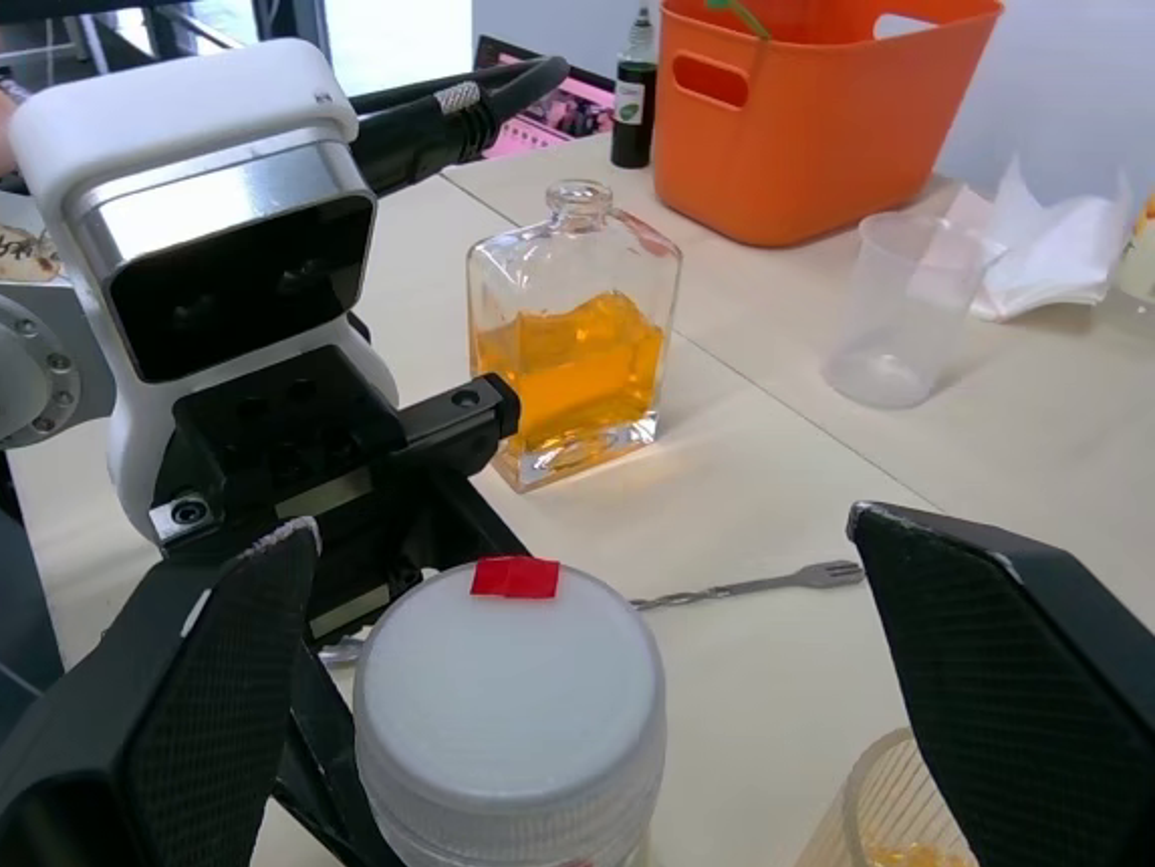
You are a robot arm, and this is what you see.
In the real world, how wide is the square bottle? roughly 10.0 cm
How long is it, the square bottle? It's about 14.5 cm long.
Estimate depth: the square bottle. Roughly 37.9 cm from the viewpoint.
How do the cap and the plastic cup compare, which is closer to the camera? Should be the cap.
